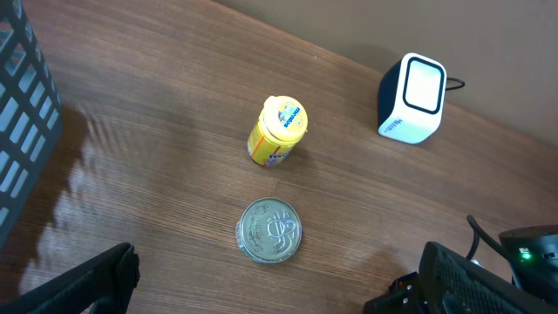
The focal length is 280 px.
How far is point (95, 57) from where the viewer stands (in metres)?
0.382

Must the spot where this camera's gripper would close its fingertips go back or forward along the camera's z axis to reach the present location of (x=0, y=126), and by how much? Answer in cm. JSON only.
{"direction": "forward", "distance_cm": 11.4}

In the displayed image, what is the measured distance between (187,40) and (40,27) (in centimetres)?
18.9

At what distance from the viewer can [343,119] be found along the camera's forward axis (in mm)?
472

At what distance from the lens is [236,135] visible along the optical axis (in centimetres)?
40.1

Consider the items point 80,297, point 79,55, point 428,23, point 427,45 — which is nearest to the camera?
point 80,297

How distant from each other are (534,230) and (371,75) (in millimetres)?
368

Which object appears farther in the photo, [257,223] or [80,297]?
[257,223]

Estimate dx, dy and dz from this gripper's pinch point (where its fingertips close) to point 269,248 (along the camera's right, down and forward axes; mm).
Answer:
(-10, 70, 230)

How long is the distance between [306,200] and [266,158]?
85 millimetres

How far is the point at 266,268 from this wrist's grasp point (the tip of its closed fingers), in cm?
26.9

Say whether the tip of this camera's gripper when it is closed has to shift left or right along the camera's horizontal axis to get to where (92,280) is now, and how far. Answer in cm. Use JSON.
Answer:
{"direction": "left", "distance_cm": 4.8}

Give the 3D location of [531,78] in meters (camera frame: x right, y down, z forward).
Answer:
(0.455, -0.144, 0.505)

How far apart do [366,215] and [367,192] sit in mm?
37

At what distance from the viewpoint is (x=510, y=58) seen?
0.481 metres

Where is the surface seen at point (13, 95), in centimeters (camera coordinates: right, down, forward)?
(-20.5, -4.8, 21.6)

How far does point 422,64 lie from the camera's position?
451 mm

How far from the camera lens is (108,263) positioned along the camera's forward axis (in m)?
0.080

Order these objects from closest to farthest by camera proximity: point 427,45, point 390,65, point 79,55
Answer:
point 79,55 → point 427,45 → point 390,65

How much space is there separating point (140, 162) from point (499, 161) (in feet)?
2.100

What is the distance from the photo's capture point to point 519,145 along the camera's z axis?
0.594 meters

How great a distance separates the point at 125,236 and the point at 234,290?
0.448 feet

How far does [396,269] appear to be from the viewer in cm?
39.5

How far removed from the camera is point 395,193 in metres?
0.447

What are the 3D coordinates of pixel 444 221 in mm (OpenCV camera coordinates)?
(266, 104, 454)

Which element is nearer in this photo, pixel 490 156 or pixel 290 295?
pixel 290 295

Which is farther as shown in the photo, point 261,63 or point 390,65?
point 390,65
